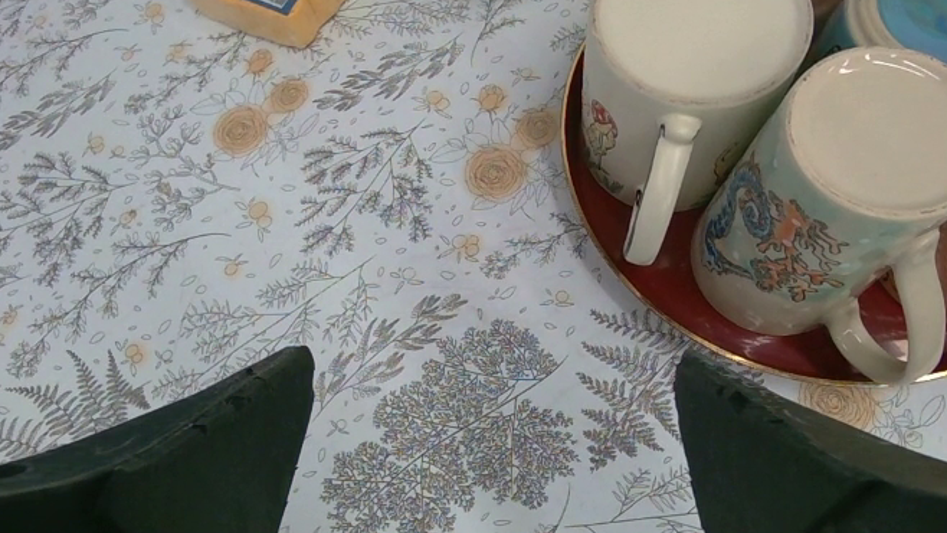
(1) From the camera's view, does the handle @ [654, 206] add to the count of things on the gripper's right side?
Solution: yes
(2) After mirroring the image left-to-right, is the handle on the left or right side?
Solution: left
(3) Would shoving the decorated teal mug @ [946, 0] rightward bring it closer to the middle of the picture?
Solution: no
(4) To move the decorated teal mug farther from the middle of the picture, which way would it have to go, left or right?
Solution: right
